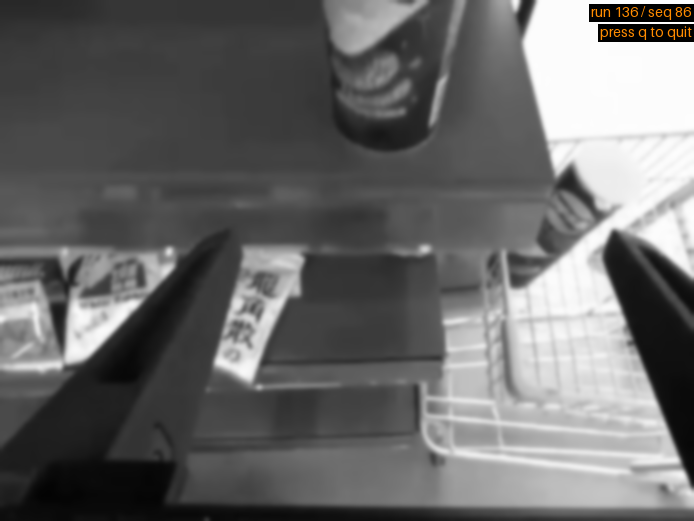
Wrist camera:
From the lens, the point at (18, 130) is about 11.8 inches away.
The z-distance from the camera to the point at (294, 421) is 39.7 inches.
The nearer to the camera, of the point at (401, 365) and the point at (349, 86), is the point at (349, 86).
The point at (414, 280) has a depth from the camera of 27.8 inches.
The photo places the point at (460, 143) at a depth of 11.3 inches.
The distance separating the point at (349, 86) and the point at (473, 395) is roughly 39.6 inches.
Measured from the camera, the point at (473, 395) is 43.8 inches away.
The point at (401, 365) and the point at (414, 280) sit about 5.1 inches from each other.
